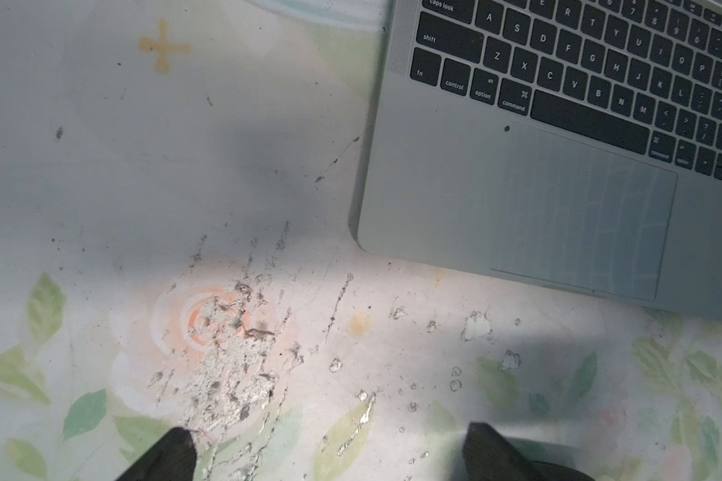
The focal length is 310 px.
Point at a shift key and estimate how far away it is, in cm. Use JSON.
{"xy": [448, 38], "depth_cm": 17.6}
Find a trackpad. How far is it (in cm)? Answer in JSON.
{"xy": [585, 203], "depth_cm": 20.2}
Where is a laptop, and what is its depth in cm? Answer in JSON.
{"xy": [575, 128], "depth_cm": 19.6}
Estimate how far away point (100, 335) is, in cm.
15.6
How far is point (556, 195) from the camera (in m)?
0.197
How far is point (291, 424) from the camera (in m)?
0.179
